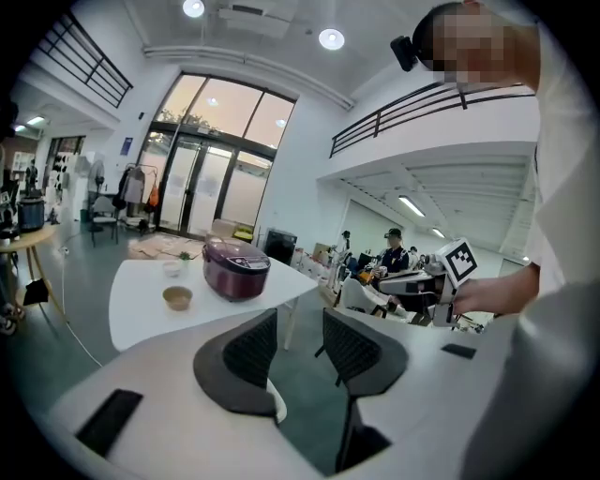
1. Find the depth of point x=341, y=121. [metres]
3.25 meters
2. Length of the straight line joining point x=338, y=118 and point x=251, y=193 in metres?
3.23 meters
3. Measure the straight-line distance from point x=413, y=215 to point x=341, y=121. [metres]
3.75 meters
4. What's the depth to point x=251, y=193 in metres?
3.28 meters
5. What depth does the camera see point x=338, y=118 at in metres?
3.21 meters
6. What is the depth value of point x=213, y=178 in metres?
2.86 meters
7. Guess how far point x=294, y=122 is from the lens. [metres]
2.94 meters
